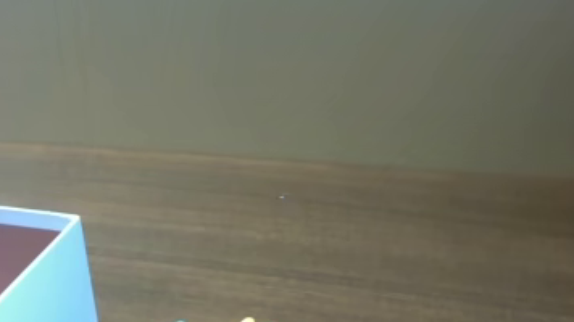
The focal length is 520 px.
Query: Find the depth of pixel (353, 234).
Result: 49.7 cm
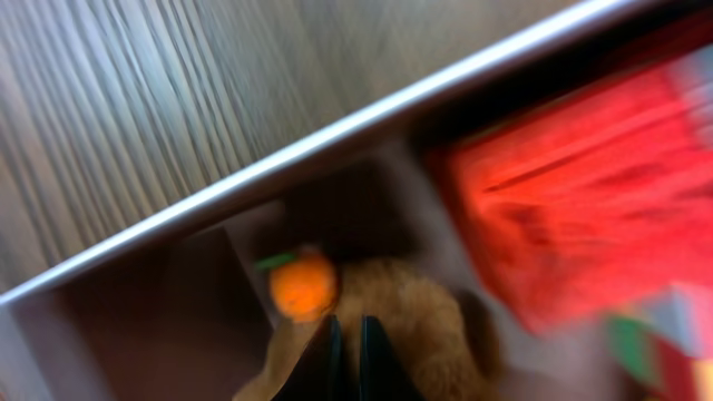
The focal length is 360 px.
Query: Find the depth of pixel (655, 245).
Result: 7.3 cm
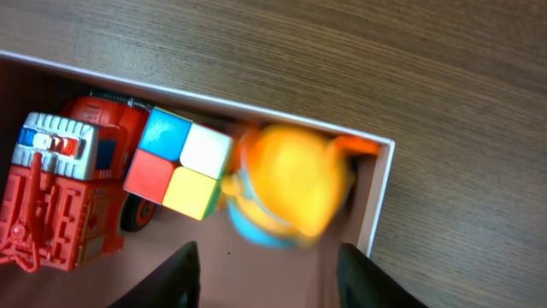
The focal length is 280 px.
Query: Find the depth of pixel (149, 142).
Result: 15.3 cm
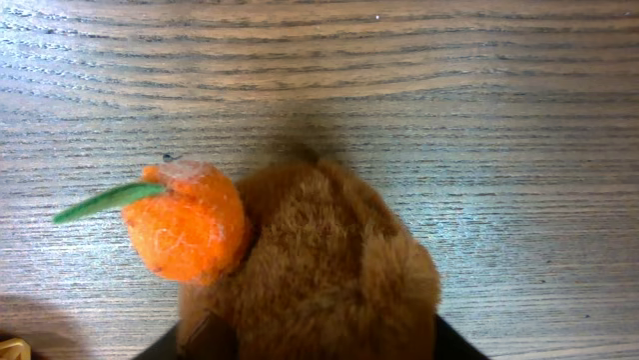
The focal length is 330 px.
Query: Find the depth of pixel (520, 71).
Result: 9.1 cm
